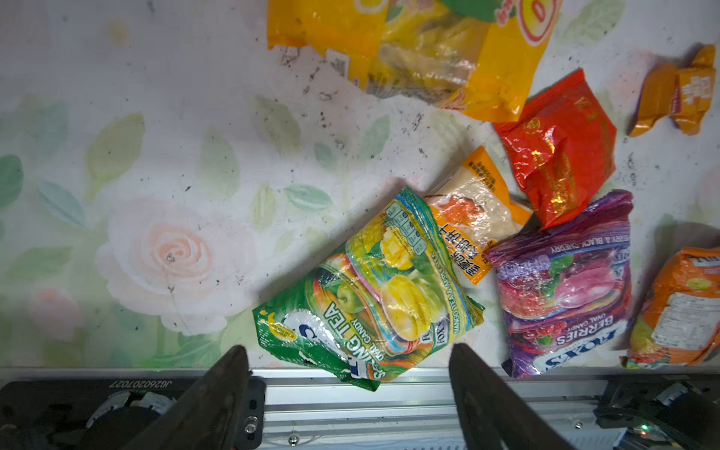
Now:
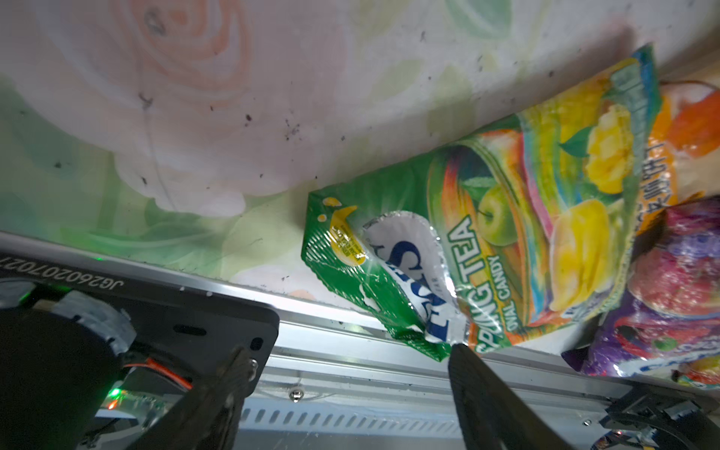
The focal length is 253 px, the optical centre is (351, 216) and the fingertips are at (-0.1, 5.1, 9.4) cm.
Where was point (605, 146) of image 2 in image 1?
[391, 247]
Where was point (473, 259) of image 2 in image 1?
[342, 324]
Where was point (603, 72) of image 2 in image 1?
[383, 209]
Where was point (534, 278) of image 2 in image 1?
[381, 326]
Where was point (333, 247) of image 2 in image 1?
[274, 334]
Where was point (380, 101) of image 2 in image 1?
[280, 252]
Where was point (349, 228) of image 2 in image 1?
[277, 323]
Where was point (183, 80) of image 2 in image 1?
[185, 275]
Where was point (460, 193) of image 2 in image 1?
[324, 291]
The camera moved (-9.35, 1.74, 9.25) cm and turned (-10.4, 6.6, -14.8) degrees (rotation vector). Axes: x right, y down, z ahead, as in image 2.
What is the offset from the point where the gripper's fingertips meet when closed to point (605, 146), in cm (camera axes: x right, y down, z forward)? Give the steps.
Same point in image 1: (391, 247)
Lens distortion: small
Without the rotation = (391, 247) rotated by (10.4, -6.6, 14.8) degrees = (358, 207)
Disparity in x = 358 - 605 = -247 px
Pixels from centre = 358 - 351 = 7 px
Depth = (focal length * move right - pixels from centre * move ahead) / disparity = (253 * (-9.35) - 7 * 9.25) / (-247) = (-2365.55 - 64.75) / (-247) = -2430.3 / (-247) = 9.8 cm
Right of the camera: about 10.0 cm
Down from the camera: about -2.6 cm
From the fingertips = (right, down, depth) - fingertips = (10.0, -2.6, 9.8) - (-0.1, 5.1, 9.4) = (10.1, -7.7, 0.4) cm
Would closing now pinch that exact spot? no
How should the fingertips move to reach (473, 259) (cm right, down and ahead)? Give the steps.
Same point in image 1: (342, 324)
Lens distortion: small
Without the rotation = (342, 324) rotated by (10.4, -6.6, 14.8) degrees = (294, 266)
Disparity in x = 294 - 473 = -179 px
Pixels from centre = 294 - 351 = -57 px
Depth = (focal length * move right - pixels from centre * move ahead) / disparity = (253 * (-9.35) - (-57) * 9.25) / (-179) = (-2365.55 - (-527.25)) / (-179) = -1838.3 / (-179) = 10.3 cm
Right of the camera: about 5.0 cm
Down from the camera: about 1.6 cm
From the fingertips = (right, down, depth) - fingertips = (5.0, 1.6, 10.3) - (-0.1, 5.1, 9.4) = (5.1, -3.5, 0.9) cm
Would closing now pinch that exact spot? no
